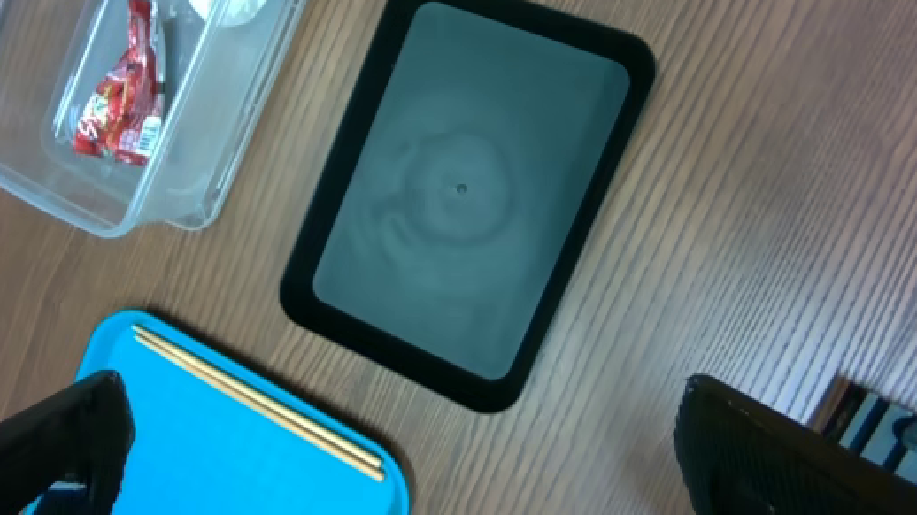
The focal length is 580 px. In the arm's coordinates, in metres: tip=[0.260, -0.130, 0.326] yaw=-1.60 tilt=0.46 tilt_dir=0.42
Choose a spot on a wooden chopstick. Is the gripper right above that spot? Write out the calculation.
Wooden chopstick: at (292, 420)
Going straight down, the gripper lands at: (498, 236)
Offset right in the image: about -0.160 m
Offset up in the image: about -0.151 m
Image right, in the arm's axes = (cos(yaw), sin(yaw)) = (cos(-1.60), sin(-1.60)) = (-0.029, -1.000)
Image up, in the arm's axes = (-sin(yaw), cos(yaw)) = (1.000, -0.029)
Move = offset right * image right + offset up * image up = -0.160 * (-0.029, -1.000) + (-0.151) * (1.000, -0.029) = (-0.146, 0.164) m
New position = tip + move = (0.260, -0.130) + (-0.146, 0.164) = (0.114, 0.034) m
Length of the move = sqrt((-0.146)^2 + 0.164^2) = 0.220 m
Lined up (within 0.02 m)? 0.220 >= 0.02, so no
